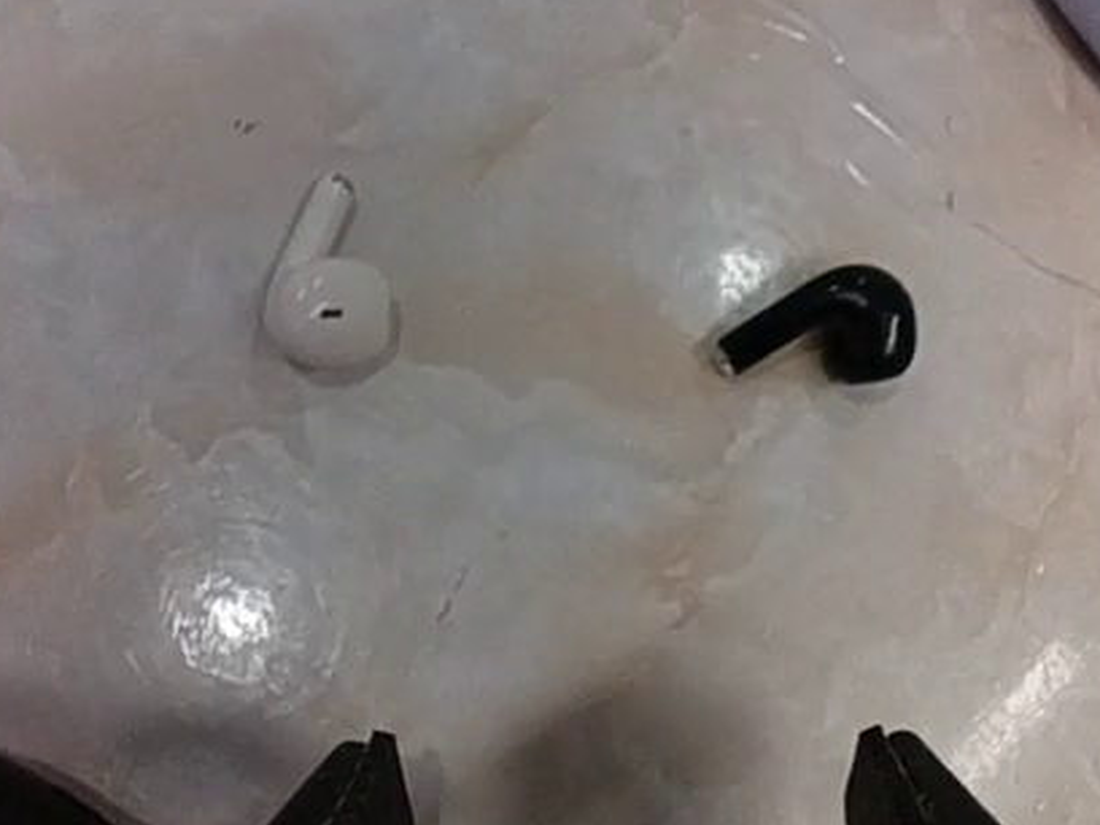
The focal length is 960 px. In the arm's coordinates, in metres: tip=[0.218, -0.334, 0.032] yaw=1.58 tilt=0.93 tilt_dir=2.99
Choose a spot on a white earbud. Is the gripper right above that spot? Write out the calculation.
White earbud: at (327, 303)
Going straight down, the gripper lands at: (588, 777)
Error right in the picture ≈ -0.037 m
Error up in the picture ≈ 0.061 m
Picture right, in the arm's axes = (cos(yaw), sin(yaw)) = (cos(1.58), sin(1.58)) = (-0.009, 1.000)
Picture up, in the arm's axes = (-sin(yaw), cos(yaw)) = (-1.000, -0.009)
Move = error right × picture right + error up × picture up = -0.037 × (-0.009, 1.000) + 0.061 × (-1.000, -0.009) = (-0.061, -0.038) m
Goal = tip + move = (0.218, -0.334) + (-0.061, -0.038) = (0.157, -0.372) m
Length of the move = √((-0.061)² + (-0.038)²) = 0.072 m
Lined up (within 0.02 m)? 0.072 ≥ 0.02, so no
